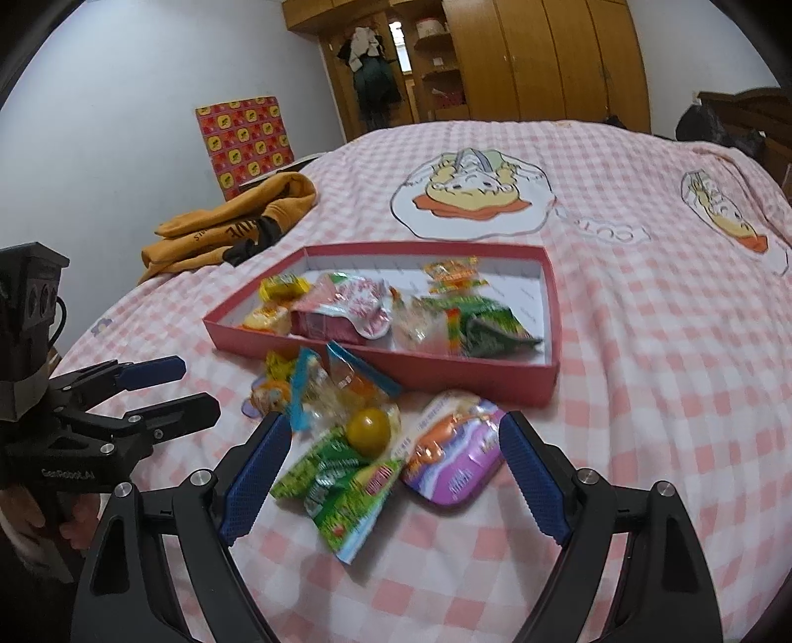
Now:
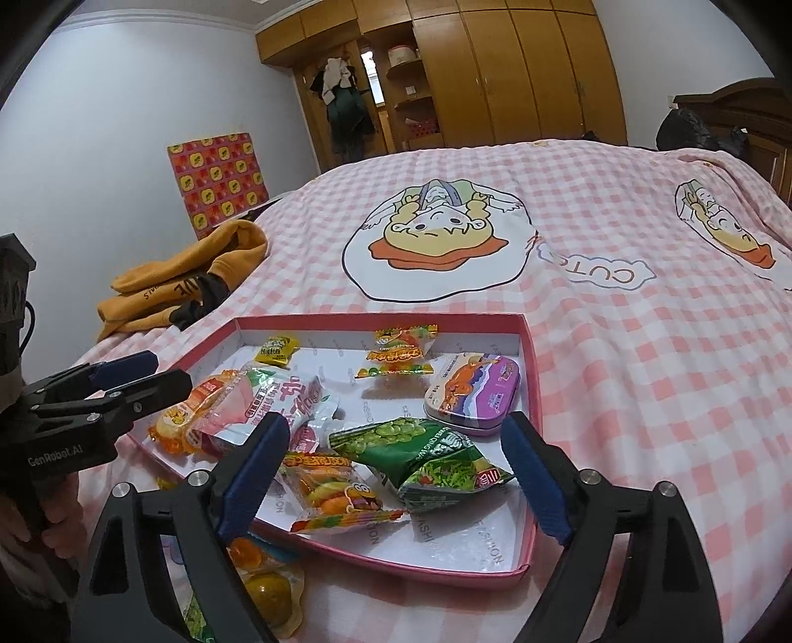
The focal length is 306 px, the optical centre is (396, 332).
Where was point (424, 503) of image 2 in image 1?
[482, 341]
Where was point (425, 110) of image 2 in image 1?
[451, 82]
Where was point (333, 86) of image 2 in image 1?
[360, 54]
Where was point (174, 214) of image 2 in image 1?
[201, 173]
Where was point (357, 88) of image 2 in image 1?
[385, 57]
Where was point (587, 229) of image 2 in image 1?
[599, 200]
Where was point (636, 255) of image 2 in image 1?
[637, 223]
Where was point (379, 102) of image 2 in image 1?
[406, 70]
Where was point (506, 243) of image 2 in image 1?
[530, 204]
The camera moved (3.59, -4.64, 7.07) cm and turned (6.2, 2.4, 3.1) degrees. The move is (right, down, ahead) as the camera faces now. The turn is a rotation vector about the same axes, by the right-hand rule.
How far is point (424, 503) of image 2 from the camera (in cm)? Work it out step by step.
Same point in image 1: (482, 341)
Lens distortion: too large to triangulate
Depth by eye: about 10.8 cm
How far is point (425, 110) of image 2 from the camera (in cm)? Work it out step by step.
Same point in image 1: (451, 82)
Lens distortion: too large to triangulate
Depth by eye: about 231.0 cm
